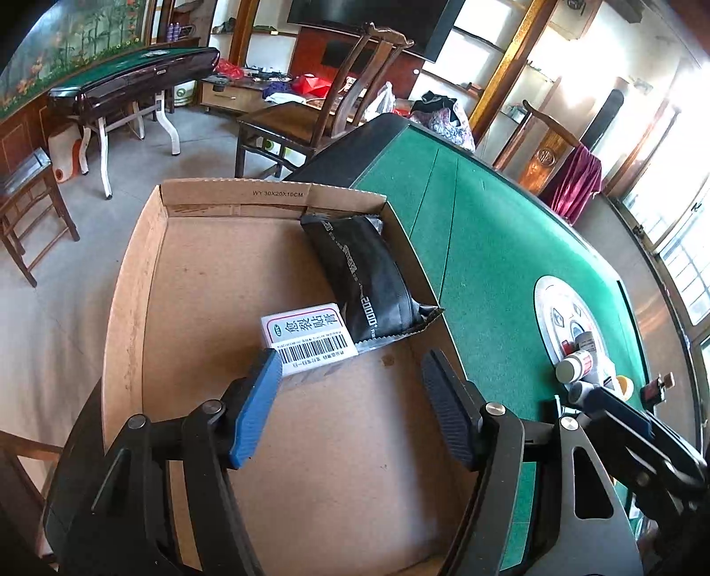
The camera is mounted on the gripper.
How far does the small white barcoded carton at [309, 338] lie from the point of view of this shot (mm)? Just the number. 138
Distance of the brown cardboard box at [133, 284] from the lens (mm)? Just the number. 131
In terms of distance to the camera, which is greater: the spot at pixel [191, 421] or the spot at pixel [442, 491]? spot at pixel [442, 491]
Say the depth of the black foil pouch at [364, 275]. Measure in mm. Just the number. 177
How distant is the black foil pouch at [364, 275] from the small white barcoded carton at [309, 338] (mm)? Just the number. 60
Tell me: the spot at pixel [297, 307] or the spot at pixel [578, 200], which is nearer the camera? spot at pixel [297, 307]
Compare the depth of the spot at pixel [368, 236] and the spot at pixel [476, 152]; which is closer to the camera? spot at pixel [368, 236]
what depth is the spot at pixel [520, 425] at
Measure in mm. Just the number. 62
